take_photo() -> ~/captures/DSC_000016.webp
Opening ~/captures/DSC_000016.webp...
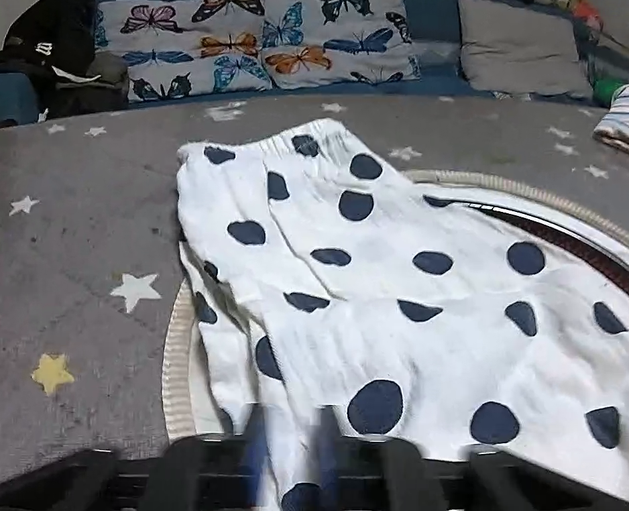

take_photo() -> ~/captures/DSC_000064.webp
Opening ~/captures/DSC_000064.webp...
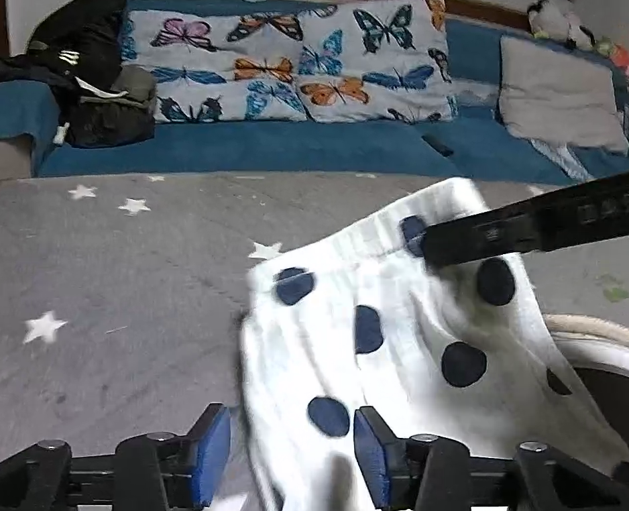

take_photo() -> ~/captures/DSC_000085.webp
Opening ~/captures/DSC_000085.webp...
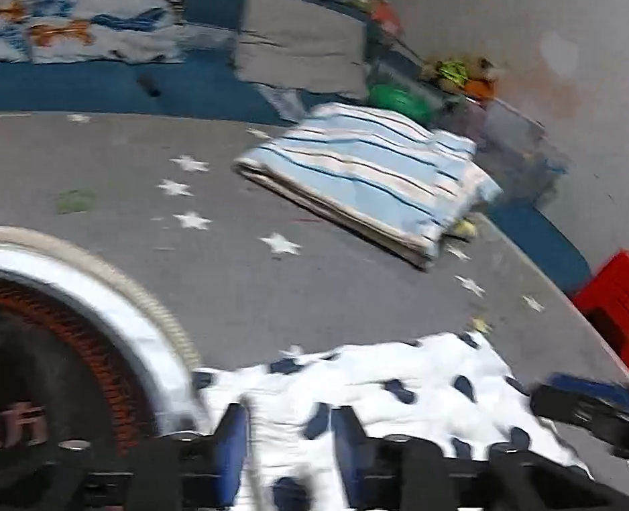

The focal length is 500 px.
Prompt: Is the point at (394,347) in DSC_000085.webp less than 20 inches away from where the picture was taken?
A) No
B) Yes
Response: B) Yes

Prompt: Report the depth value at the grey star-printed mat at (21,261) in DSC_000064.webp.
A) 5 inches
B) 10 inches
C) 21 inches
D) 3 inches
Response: B) 10 inches

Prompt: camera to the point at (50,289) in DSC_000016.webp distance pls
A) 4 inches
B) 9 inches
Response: B) 9 inches

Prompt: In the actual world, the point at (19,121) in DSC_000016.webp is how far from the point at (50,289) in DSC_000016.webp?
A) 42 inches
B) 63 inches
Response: A) 42 inches

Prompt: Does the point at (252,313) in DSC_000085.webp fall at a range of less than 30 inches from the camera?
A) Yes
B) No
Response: A) Yes

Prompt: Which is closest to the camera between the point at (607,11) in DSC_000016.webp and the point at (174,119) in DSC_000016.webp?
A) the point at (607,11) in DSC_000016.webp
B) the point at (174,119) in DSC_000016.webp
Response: B) the point at (174,119) in DSC_000016.webp

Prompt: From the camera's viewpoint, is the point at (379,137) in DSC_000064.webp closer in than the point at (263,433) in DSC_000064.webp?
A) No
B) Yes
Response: A) No

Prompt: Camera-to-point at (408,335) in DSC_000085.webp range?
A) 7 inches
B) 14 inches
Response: B) 14 inches

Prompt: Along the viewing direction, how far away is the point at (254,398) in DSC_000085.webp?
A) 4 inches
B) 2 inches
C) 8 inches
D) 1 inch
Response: C) 8 inches

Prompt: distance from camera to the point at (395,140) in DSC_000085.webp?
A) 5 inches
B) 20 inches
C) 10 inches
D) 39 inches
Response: B) 20 inches

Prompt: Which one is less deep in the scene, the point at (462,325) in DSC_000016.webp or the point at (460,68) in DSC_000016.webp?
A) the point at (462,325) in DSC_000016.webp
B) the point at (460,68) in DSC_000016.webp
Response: A) the point at (462,325) in DSC_000016.webp

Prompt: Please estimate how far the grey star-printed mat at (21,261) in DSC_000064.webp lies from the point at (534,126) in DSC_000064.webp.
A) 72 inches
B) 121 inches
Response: A) 72 inches

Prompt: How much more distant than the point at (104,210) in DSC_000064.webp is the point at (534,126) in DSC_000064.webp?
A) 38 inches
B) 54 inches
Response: B) 54 inches

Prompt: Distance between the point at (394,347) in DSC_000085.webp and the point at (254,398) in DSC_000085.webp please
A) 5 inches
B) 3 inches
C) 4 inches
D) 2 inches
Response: C) 4 inches

